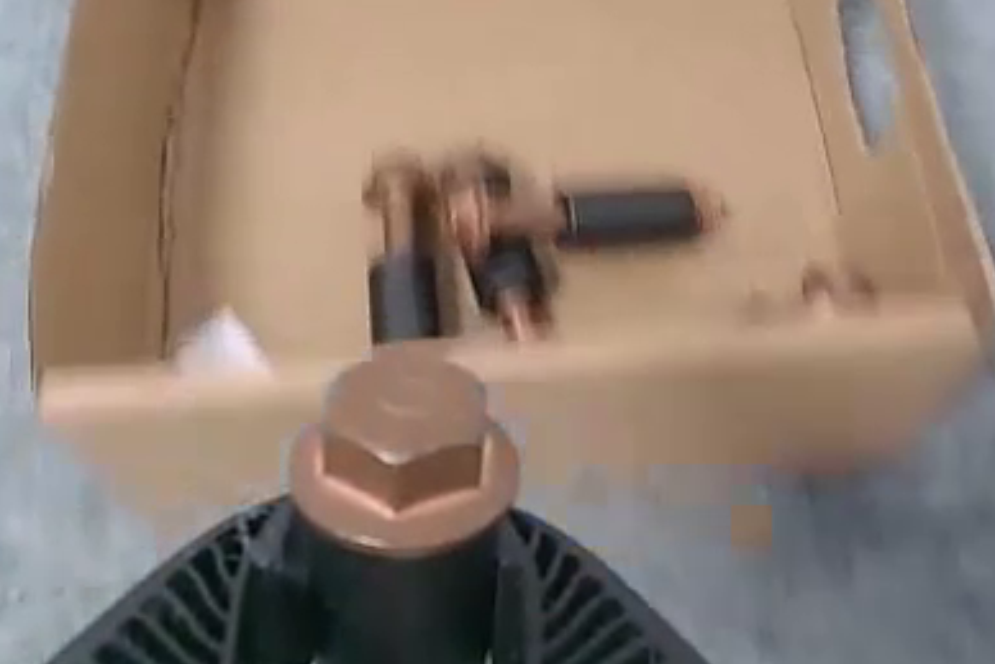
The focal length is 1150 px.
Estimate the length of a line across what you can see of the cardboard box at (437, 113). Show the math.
Physical span ≈ 19.9 cm
Endpoints: (51, 139), (927, 82)
Apparent span = √((927 - 51)² + (139 - 82)²) = 878 px
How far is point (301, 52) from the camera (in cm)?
35.7
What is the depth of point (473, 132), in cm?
33.7
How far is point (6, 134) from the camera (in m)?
0.359
